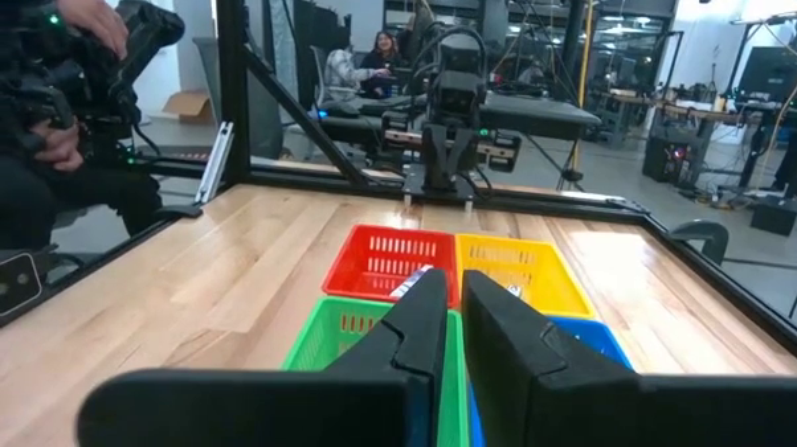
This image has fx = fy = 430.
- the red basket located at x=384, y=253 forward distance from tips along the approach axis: 34.6 centimeters
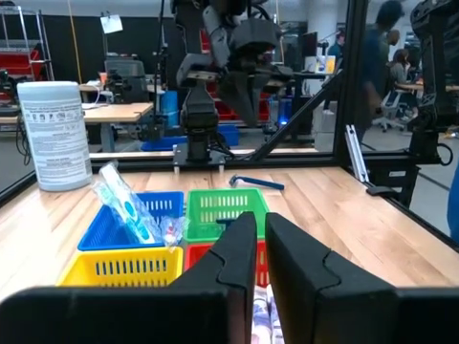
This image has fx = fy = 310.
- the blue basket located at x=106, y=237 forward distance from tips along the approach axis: 24.1 centimeters
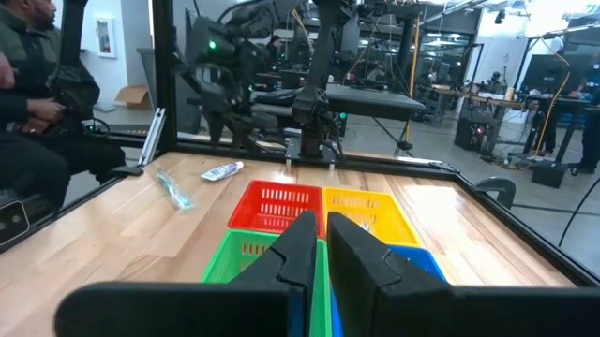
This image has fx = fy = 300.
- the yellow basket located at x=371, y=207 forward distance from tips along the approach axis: 34.1 centimeters
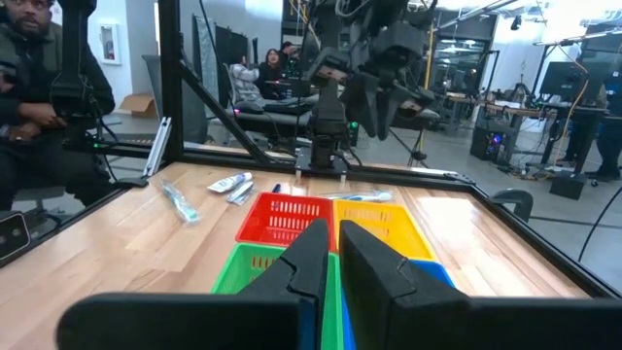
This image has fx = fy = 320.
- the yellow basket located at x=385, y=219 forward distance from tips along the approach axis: 34.1 centimeters
